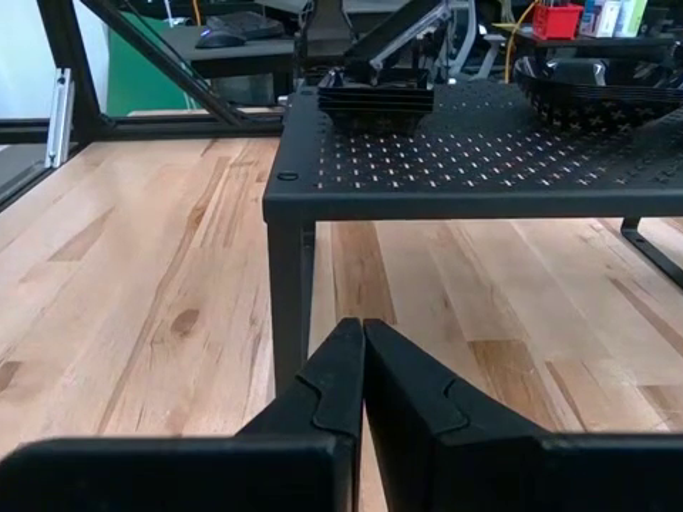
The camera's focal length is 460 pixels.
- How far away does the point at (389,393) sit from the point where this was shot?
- Somewhere near 7.7 cm.
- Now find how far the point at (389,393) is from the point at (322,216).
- About 12.0 cm apart.
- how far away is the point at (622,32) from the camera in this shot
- It's roughly 250.5 cm from the lens.
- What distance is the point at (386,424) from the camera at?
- I'd estimate 7.9 cm.
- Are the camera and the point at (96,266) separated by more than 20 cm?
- Yes.
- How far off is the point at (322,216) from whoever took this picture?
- Somewhere near 18.9 cm.
